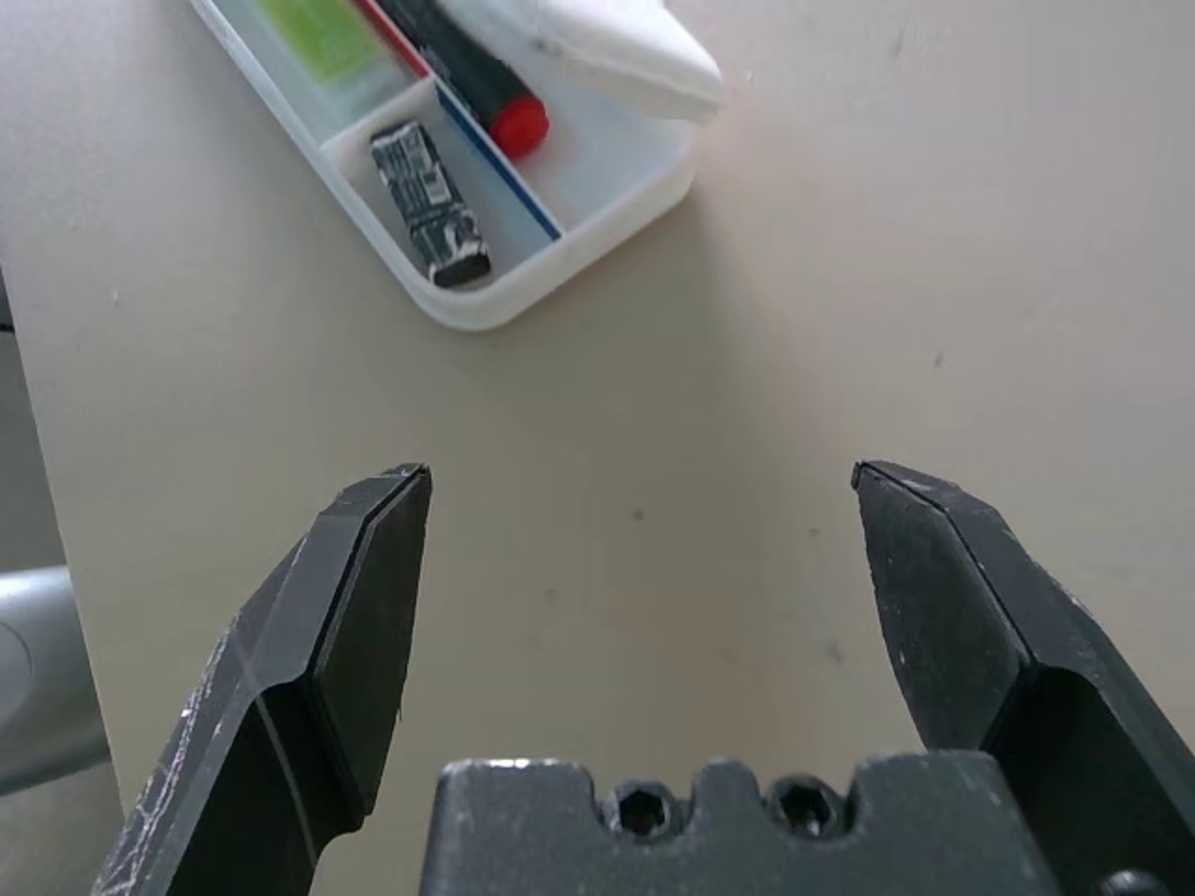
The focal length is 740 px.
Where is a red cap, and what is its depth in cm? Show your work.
Location: (520, 126)
Edge pixels: (499, 148), (543, 104)
Apparent span = sqrt((543 - 499)^2 + (148 - 104)^2) = 62 px
Actual span ≈ 1.6 cm
Distance = focal length * actual span / apparent span = 740 * 1.6 / 62 = 19.1 cm
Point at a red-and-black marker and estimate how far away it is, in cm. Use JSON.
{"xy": [413, 27], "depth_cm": 20.2}
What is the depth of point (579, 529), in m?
0.180
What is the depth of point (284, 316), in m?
0.196
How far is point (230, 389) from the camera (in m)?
0.191
